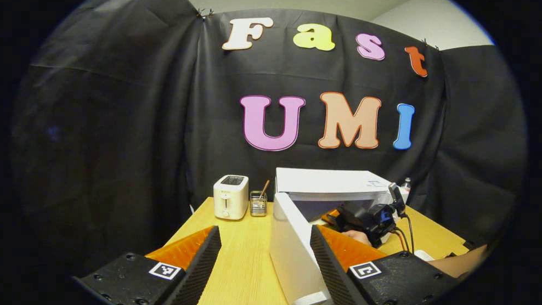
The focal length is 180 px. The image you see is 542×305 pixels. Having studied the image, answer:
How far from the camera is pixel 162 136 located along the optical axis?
2.108 feet

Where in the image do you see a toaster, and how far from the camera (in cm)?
(230, 197), 62.3 cm

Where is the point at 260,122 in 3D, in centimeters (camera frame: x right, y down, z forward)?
(-4.9, -16.6, 83.1)

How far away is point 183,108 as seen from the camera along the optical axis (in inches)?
30.42

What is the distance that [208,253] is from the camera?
103 mm

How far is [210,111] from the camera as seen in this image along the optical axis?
2.713 feet

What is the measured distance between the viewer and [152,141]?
0.586 meters

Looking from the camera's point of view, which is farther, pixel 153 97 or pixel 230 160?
pixel 230 160

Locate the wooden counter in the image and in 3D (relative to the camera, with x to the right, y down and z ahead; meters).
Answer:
[244,273], at (-0.066, 0.363, 0.355)

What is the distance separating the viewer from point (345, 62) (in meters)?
0.764

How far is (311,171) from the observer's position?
2.061 feet

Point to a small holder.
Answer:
(258,205)

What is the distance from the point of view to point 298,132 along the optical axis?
0.827 m

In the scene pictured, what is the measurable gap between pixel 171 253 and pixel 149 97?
682 mm

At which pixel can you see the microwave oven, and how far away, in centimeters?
(332,188), 45.5 centimeters

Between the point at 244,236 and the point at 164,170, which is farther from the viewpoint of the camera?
the point at 164,170

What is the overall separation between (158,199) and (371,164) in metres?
1.056

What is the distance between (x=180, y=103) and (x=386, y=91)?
1.096 metres

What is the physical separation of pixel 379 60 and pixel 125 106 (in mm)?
1254

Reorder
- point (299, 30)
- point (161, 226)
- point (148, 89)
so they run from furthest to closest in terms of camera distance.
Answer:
1. point (299, 30)
2. point (161, 226)
3. point (148, 89)

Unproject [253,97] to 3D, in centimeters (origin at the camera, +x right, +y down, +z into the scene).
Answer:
(-8.3, -30.1, 81.3)
